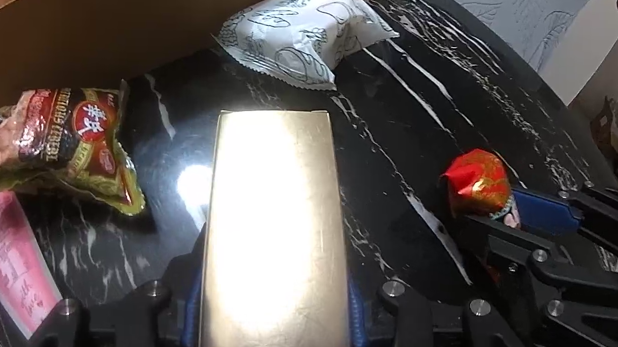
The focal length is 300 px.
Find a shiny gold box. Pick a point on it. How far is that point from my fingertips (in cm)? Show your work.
Where the fingertips would meet: at (270, 231), depth ~ 13.1 cm
Shiny gold box: at (275, 243), depth ~ 8.9 cm
Ahead = object depth - fingertip depth = 8.9 - 13.1 = -4.2 cm
Right of the fingertips ~ 0.1 cm
Down from the fingertips ~ -0.7 cm
Distance = sqrt(ahead**2 + right**2 + down**2) = sqrt((-4.2)**2 + 0.1**2 + (-0.7)**2) = 4.3 cm
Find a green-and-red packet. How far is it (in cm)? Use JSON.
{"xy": [65, 145], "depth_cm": 10.8}
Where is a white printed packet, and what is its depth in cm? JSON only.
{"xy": [302, 37], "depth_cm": 14.2}
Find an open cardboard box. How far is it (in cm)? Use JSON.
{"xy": [114, 17], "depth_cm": 13.5}
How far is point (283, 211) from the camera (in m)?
0.095
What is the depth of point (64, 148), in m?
0.107
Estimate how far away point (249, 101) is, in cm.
17.2
